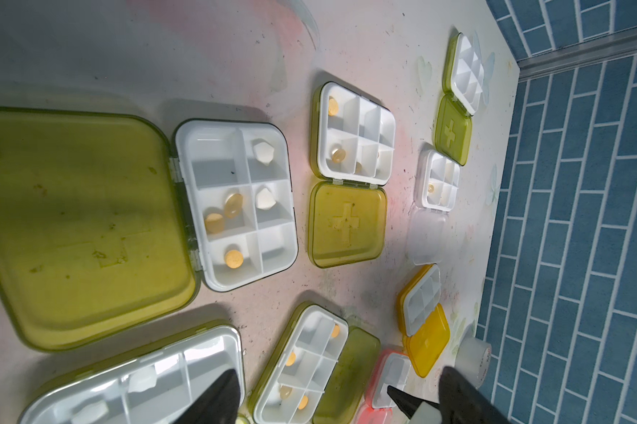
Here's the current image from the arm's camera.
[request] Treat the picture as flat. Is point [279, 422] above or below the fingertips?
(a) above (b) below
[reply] b
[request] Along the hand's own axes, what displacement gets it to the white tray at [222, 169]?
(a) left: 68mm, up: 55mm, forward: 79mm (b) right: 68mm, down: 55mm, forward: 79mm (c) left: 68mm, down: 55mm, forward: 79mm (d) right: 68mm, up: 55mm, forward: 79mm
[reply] a
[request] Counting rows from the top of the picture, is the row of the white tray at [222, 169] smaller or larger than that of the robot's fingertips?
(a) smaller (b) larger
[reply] a
